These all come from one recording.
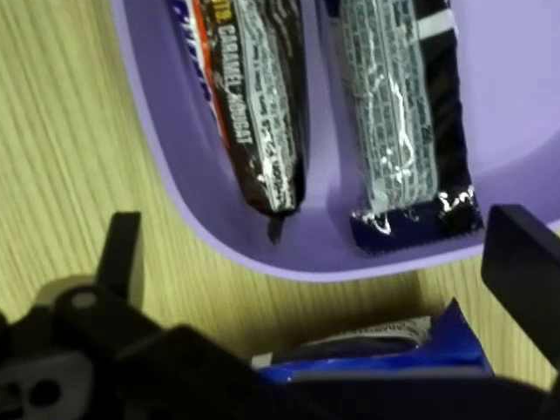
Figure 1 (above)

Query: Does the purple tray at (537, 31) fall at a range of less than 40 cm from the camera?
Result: yes
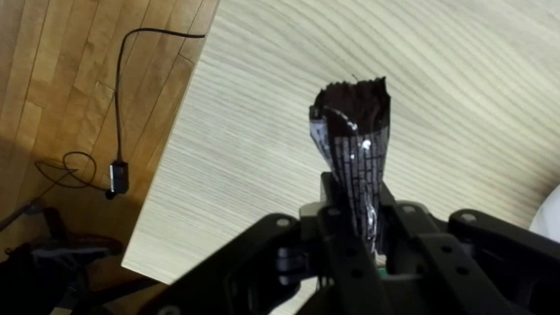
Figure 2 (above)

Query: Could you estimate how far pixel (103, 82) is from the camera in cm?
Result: about 107.4 cm
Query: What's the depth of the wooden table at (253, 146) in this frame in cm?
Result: about 28.5 cm
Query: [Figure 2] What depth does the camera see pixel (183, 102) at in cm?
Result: about 27.3 cm
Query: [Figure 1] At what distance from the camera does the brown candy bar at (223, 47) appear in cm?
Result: about 19.2 cm
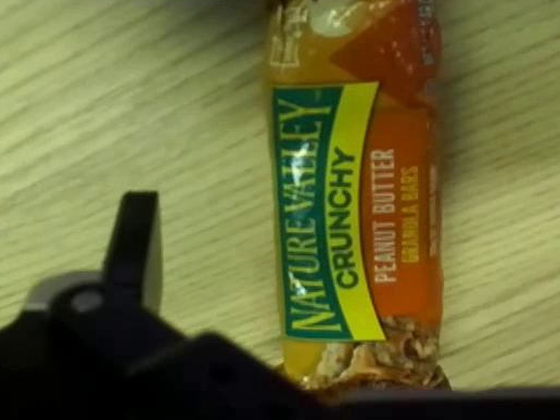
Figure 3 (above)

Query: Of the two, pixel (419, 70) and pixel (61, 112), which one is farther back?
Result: pixel (61, 112)
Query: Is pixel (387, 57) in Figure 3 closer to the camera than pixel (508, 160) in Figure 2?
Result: yes
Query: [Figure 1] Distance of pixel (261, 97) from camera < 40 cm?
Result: yes
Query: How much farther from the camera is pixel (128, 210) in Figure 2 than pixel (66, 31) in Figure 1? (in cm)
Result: 110.1 cm
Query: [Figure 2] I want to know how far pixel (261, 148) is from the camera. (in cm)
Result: about 28.5 cm
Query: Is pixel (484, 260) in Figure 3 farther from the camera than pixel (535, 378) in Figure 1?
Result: no
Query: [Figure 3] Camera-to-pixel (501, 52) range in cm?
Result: about 20.1 cm
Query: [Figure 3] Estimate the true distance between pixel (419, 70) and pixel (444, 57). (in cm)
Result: about 2.2 cm
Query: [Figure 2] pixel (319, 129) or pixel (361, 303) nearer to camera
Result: pixel (361, 303)
